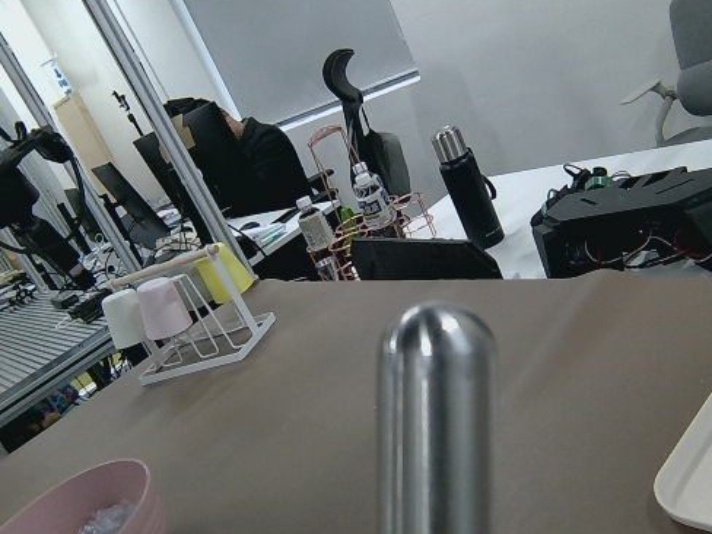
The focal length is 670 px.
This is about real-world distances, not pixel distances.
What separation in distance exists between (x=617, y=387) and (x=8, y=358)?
177.4cm

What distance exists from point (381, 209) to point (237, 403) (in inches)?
22.84

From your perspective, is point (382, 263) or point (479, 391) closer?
point (479, 391)

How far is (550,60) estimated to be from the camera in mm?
2850

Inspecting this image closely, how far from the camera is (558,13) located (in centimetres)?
272.1

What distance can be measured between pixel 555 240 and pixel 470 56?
2347 millimetres

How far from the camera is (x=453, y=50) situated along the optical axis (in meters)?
3.15

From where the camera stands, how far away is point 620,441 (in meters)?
0.53

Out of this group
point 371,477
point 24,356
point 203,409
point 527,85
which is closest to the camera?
point 371,477

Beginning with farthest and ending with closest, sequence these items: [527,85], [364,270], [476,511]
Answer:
[527,85]
[364,270]
[476,511]

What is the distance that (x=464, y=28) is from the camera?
3044 mm

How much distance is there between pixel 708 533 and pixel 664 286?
0.34m

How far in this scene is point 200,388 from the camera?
3.425 feet

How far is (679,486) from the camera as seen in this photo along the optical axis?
1.516ft

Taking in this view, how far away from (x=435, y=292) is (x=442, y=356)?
0.88 m

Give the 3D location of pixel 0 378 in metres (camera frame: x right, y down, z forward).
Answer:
(-0.891, 0.281, 1.708)

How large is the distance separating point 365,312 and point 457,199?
0.40 m

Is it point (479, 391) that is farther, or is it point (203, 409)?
point (203, 409)

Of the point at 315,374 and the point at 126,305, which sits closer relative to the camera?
the point at 315,374

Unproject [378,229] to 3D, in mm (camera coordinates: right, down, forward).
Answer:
(47, -76, 1388)

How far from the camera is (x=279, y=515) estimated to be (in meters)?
0.65

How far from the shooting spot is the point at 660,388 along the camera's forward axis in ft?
1.86

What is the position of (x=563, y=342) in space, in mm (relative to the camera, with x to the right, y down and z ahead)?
(218, 79, 699)
